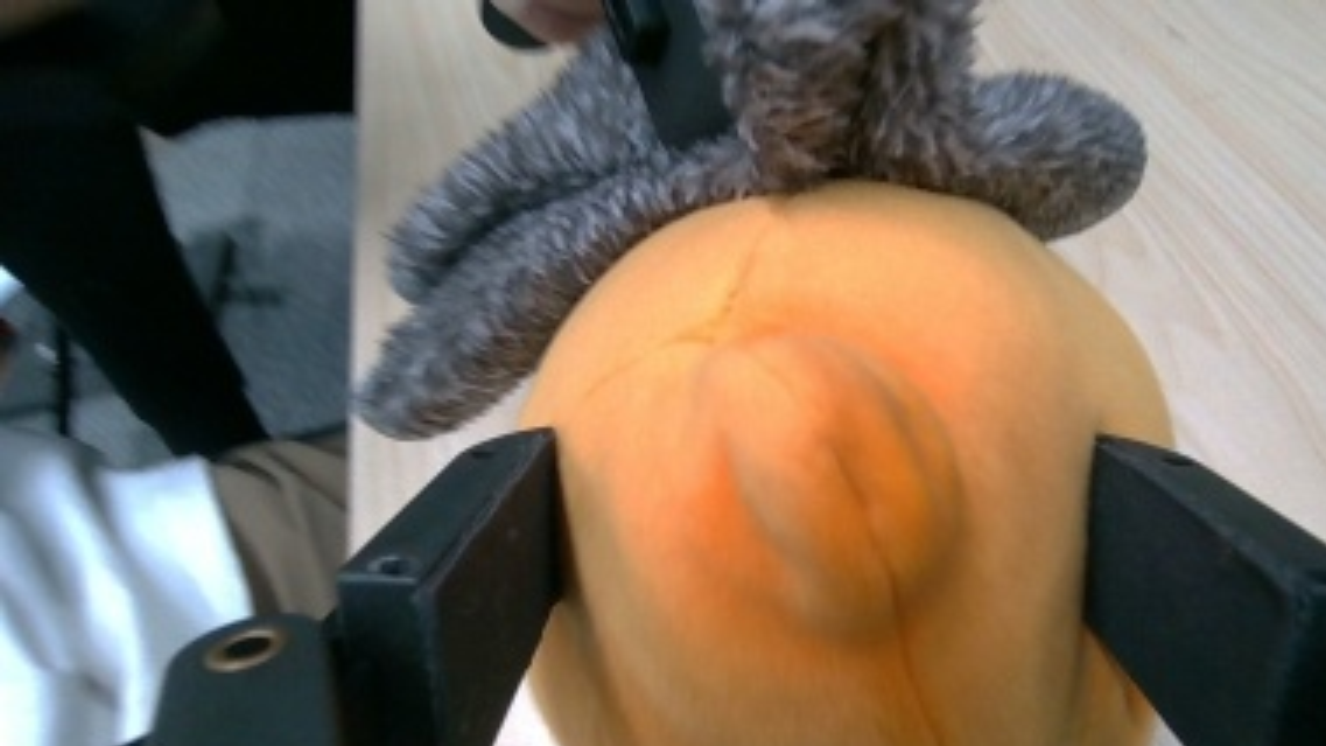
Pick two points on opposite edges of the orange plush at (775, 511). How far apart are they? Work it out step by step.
Real span ~ 6.0 cm
Edge pixels: (569, 513), (1087, 508)
Apparent span = sqrt((1087 - 569)**2 + (513 - 508)**2) = 518 px
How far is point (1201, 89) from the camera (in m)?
0.298
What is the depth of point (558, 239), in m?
0.120
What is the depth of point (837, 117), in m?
0.100
